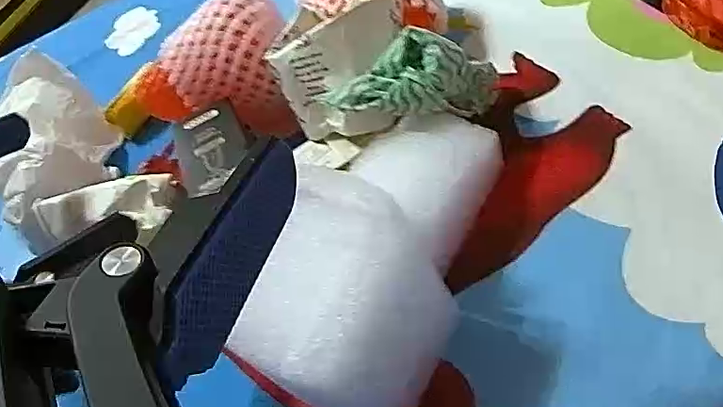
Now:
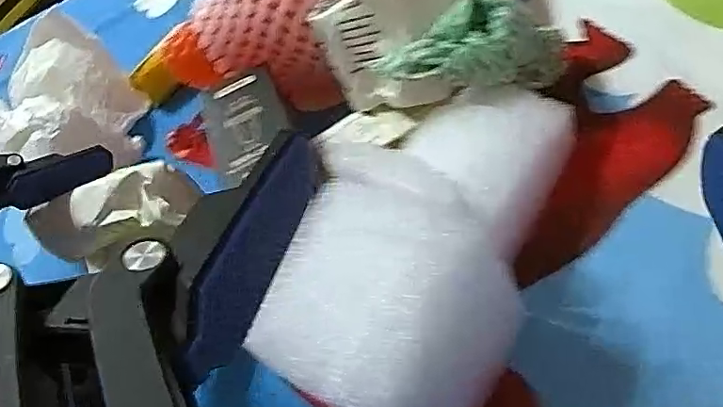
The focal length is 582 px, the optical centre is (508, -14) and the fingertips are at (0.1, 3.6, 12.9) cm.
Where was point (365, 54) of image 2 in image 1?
[315, 88]
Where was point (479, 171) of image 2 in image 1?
[415, 191]
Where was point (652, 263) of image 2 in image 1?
[574, 269]
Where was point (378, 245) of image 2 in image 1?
[328, 252]
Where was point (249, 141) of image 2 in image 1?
[214, 167]
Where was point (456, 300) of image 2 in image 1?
[395, 302]
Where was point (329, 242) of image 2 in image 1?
[287, 249]
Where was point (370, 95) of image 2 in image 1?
[321, 125]
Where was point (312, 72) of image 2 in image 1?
[268, 105]
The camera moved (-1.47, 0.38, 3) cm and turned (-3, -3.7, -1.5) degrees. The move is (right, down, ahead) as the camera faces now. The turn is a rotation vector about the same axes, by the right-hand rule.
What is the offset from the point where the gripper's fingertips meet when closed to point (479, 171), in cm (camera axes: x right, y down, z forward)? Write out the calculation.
In image 1: (415, 191)
Lens distortion: too large to triangulate
Estimated depth ~ 19.8 cm
Right of the camera ~ -1.0 cm
Down from the camera ~ 6.5 cm
From the fingertips = (right, down, depth) - fingertips = (-1.0, 6.5, 19.8) - (0.1, 3.6, 12.9) = (-1.1, 2.9, 6.9) cm
Would closing now pinch that exact spot? no
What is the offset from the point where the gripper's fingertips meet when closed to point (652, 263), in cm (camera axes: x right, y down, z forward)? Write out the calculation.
In image 1: (574, 269)
Lens distortion: too large to triangulate
Estimated depth ~ 18.8 cm
Right of the camera ~ 5.2 cm
Down from the camera ~ 10.0 cm
From the fingertips = (right, down, depth) - fingertips = (5.2, 10.0, 18.8) - (0.1, 3.6, 12.9) = (5.1, 6.4, 5.9) cm
Would closing now pinch that exact spot? no
